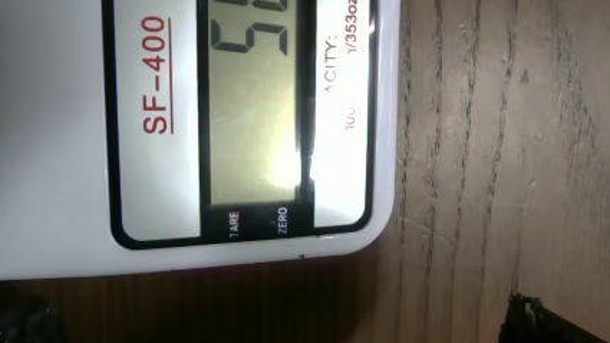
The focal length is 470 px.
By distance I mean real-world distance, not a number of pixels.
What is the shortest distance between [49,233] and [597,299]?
5.93 inches

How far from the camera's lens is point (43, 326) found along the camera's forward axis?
0.296ft

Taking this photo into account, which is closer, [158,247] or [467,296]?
[158,247]

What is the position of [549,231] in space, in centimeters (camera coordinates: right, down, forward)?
(7.0, 1.7, 13.7)

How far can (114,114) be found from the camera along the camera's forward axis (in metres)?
0.087

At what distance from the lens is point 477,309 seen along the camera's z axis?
0.136 metres

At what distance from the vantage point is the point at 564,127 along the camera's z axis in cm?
13.3

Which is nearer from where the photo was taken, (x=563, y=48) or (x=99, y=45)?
(x=99, y=45)

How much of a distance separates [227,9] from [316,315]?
8.1 centimetres

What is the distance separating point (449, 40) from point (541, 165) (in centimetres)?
4.5

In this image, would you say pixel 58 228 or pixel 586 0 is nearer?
pixel 58 228

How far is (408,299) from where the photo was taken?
131mm

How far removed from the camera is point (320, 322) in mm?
126

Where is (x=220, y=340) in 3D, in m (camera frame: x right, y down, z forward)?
(-0.022, 0.044, 0.122)

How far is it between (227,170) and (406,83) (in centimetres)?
5.4

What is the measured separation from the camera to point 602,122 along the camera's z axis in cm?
13.5

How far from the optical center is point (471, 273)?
0.439 feet

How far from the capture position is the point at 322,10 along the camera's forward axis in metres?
0.098

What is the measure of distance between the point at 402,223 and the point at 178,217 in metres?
0.062

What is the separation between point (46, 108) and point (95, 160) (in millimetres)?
13

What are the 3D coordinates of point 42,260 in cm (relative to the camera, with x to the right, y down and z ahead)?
(-5.1, 1.7, 8.8)
